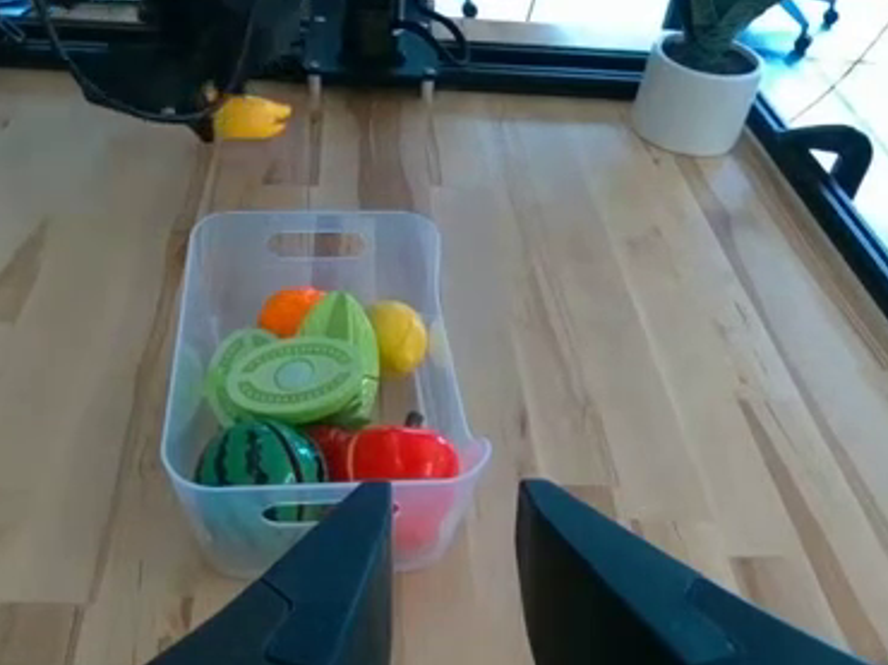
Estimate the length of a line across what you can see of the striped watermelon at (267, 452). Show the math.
Real size ≈ 5.4 cm
Edges: (202, 452), (318, 452)
Size in the image = 318 - 202 = 116 px
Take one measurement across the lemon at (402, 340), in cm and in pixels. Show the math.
Real size ≈ 3.8 cm
Edges: (394, 302), (410, 372)
Size in the image = sqrt((410 - 394)^2 + (372 - 302)^2) = 72 px
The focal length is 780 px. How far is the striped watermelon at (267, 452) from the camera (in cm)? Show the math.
Distance = focal length * real size / size in the image = 780 * 5.4 / 116 = 36.3 cm
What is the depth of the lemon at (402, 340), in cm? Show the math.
Distance = focal length * real size / size in the image = 780 * 3.8 / 72 = 41.2 cm
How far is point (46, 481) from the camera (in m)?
0.390
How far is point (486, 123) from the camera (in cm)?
69.4
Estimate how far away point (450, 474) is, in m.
0.360
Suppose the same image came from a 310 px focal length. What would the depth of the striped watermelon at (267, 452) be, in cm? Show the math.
Distance = focal length * real size / size in the image = 310 * 5.4 / 116 = 14.4 cm
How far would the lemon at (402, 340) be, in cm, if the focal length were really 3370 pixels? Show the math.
Distance = focal length * real size / size in the image = 3370 * 3.8 / 72 = 177.9 cm
